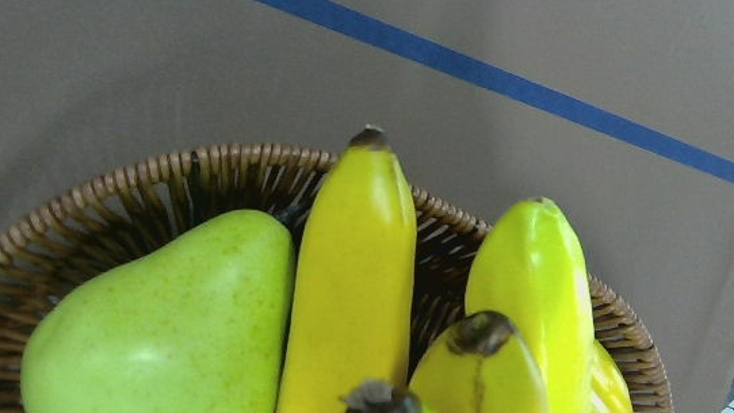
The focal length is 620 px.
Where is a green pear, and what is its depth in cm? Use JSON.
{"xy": [152, 366], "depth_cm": 16.7}
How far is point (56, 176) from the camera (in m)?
0.217
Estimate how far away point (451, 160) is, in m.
0.268
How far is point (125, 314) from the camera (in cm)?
17.1
